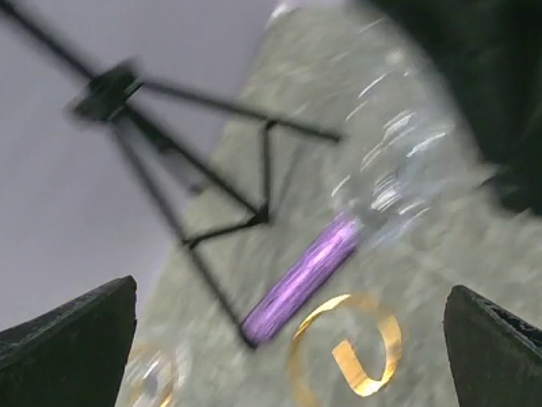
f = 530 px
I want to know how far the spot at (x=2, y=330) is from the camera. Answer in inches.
It's roughly 24.8 in from the lens.
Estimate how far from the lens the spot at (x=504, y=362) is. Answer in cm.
Estimated at 9.8 cm.
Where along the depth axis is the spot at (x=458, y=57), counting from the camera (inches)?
8.0 in from the camera.
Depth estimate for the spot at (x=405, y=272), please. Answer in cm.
Estimated at 57.1 cm.
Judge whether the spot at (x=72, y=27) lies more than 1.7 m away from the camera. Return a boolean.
false
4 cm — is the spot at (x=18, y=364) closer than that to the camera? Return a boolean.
false
